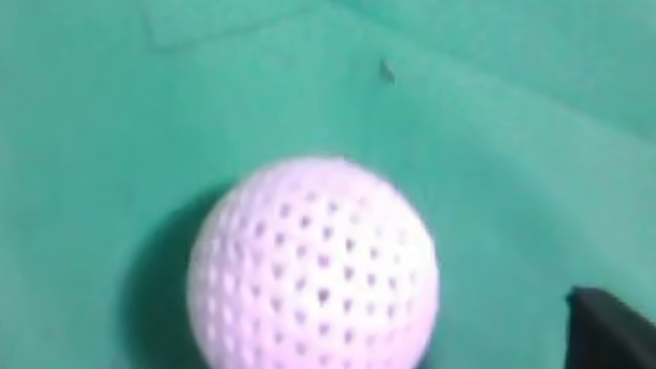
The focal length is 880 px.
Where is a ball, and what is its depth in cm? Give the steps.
Pixel: (316, 288)
Endpoints: (186, 290), (440, 290)
Span in pixels = 440 - 186 = 254 px
Actual span ≈ 4.2 cm
Distance = focal length * actual span / span in pixels = 880 * 4.2 / 254 = 14.6 cm
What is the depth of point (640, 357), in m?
0.095
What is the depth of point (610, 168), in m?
0.170
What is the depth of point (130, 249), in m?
0.175
